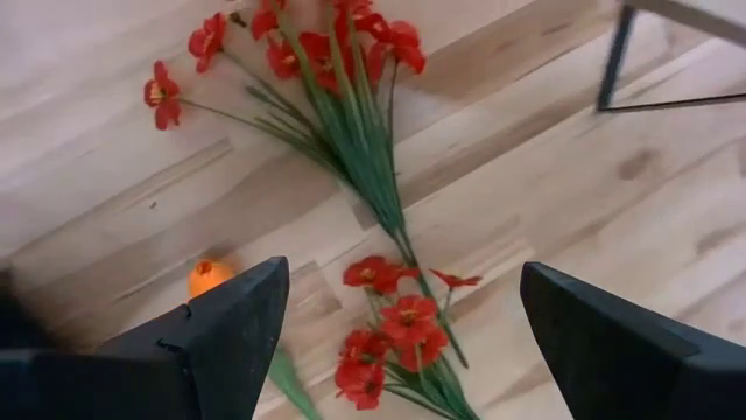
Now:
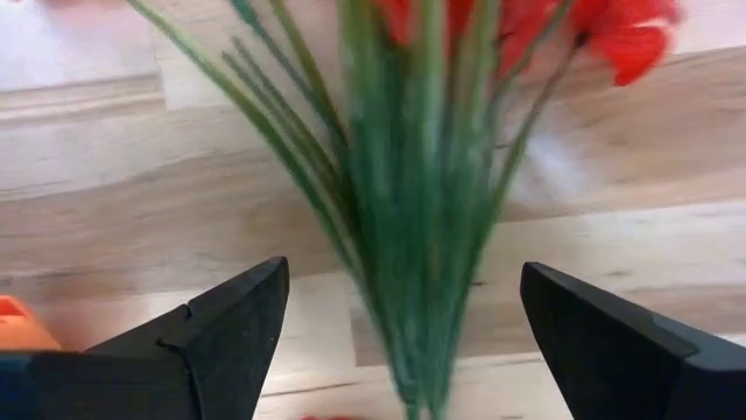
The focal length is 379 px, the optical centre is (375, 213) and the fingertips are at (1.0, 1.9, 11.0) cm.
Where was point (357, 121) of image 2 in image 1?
[327, 125]
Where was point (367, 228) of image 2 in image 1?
[348, 166]
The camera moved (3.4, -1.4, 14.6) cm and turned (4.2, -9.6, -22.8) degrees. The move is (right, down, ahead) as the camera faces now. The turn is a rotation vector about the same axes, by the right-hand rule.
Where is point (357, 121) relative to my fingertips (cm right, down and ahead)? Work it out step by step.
Same point in image 1: (327, 125)
Lens distortion: small
Corrected for the turn = (327, 125) rotated by (-4.2, 9.6, 22.8) degrees = (421, 154)
Disparity in x = 421 - 357 = 64 px
Pixels from centre = 421 - 375 = 46 px
Depth = (focal length * move right - pixels from centre * move ahead) / disparity = (379 * 3.4 - 46 * 14.6) / 64 = (1288.6 - 671.6) / 64 = 617 / 64 = 9.6 cm
Right of the camera = (x - centre x) * depth / focal length = (357 - 375) * 9.6 / 379 = -0.5 cm
Down from the camera = (y - centre y) * depth / focal length = (121 - 213) * 9.6 / 379 = -2.3 cm
Offset = (right, down, depth) - fingertips = (-0.5, -2.3, 9.6) - (1.0, 1.9, 11.0) = (-1.5, -4.2, -1.4) cm
Between the fingers? no
